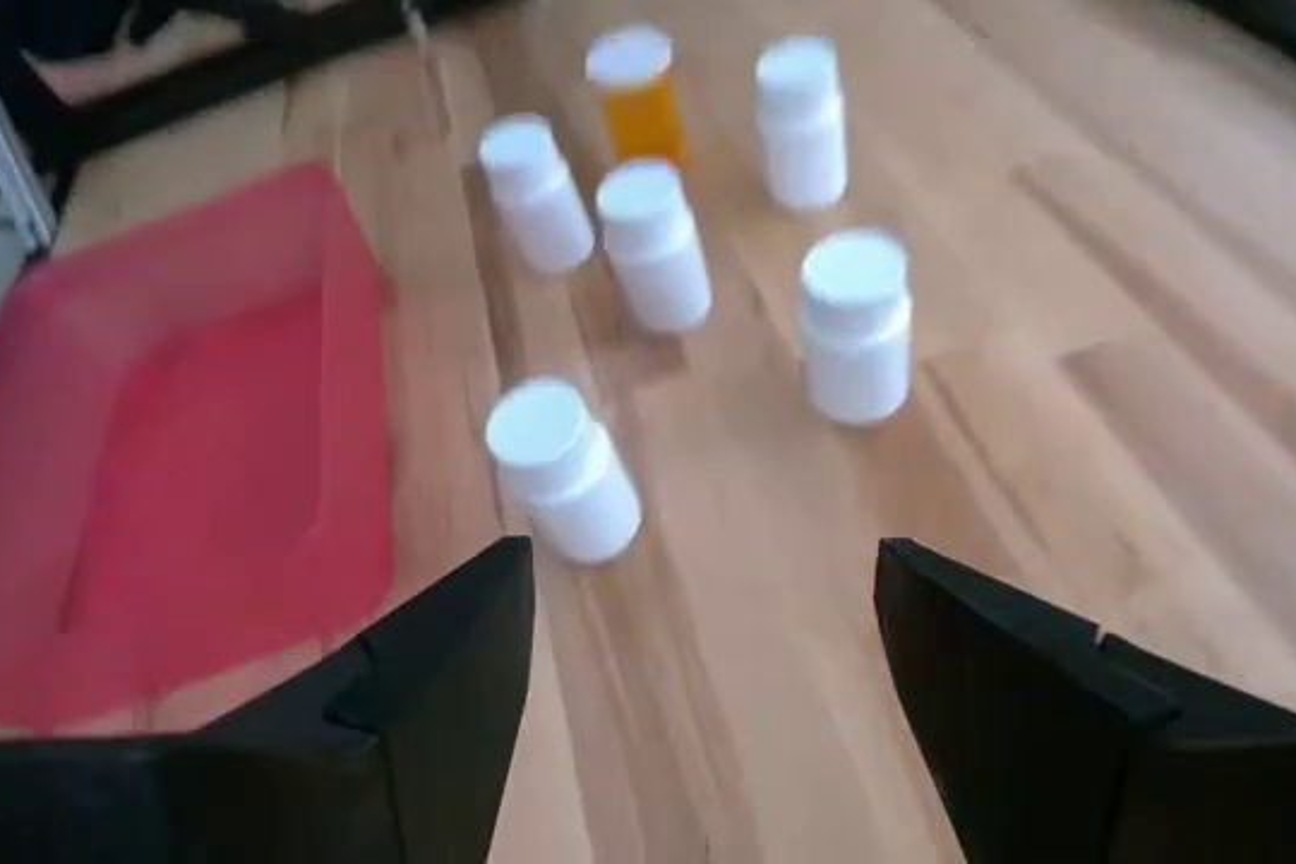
**Question:** Is the white-capped bottle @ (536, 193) less than 7 cm wide from edge to edge? Reply YES or NO.
**Answer:** YES

**Question:** with the white-capped bottle as reference, is the white cap @ (632, 51) up or down in the image
**Answer:** up

